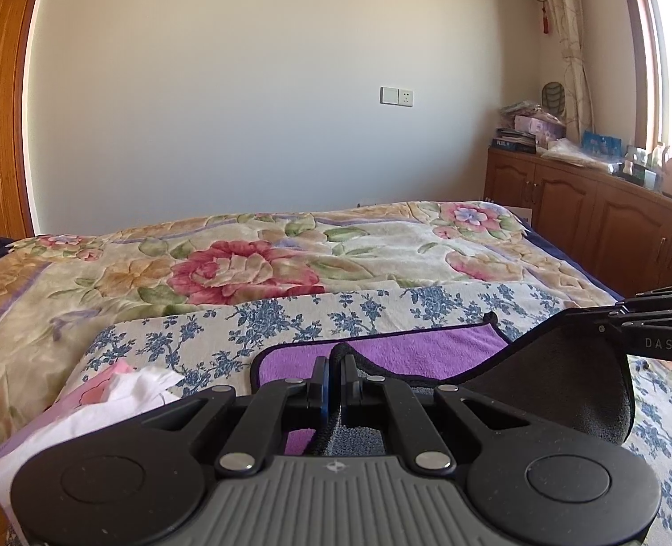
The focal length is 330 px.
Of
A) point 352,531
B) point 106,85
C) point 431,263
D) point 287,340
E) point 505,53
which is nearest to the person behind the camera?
point 352,531

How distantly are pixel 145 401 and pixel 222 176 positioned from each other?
4.710ft

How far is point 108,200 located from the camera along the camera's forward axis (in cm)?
132.1

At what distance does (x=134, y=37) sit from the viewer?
1028 millimetres

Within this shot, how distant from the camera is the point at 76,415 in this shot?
0.123 meters

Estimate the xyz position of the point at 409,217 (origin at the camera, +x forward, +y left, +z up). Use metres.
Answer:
(0.841, -0.191, 0.143)

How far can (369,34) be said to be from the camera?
130.1 cm

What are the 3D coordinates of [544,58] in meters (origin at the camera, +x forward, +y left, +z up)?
(1.431, -1.291, 1.361)

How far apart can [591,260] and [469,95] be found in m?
1.064

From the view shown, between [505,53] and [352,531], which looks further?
[505,53]

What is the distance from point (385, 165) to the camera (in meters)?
1.593

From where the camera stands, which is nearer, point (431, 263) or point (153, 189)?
point (431, 263)

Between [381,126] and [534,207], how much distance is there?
0.844m

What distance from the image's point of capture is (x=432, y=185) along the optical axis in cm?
168.6

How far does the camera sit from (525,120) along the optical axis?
140.0cm

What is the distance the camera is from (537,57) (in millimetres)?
1457

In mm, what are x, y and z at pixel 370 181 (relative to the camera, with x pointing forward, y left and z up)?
(1608, -170, 457)

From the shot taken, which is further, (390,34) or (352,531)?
(390,34)

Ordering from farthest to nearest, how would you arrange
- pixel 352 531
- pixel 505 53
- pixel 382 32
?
pixel 505 53
pixel 382 32
pixel 352 531

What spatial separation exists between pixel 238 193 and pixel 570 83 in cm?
179.7

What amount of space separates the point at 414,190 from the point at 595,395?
5.318 feet

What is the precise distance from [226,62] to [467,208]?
120.7 centimetres

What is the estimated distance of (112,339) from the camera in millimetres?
331
